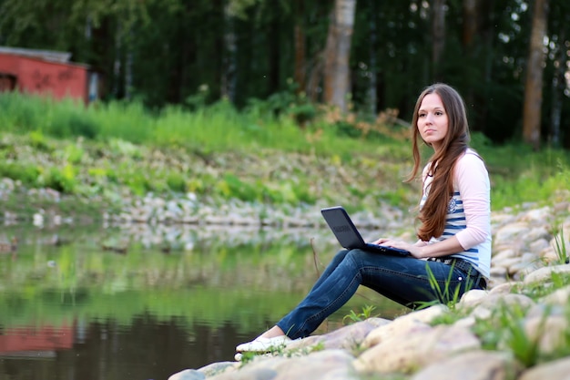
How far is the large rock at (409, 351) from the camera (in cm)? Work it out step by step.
Edges: (354, 367), (475, 335)
True size ≈ 35.0 cm
Size in the image = √((475 - 354)² + (367 - 335)²) = 125 px
Focal length ≈ 1860 px
Distance = focal length × true size / size in the image = 1860 × 35.0 / 125 = 520.8 cm
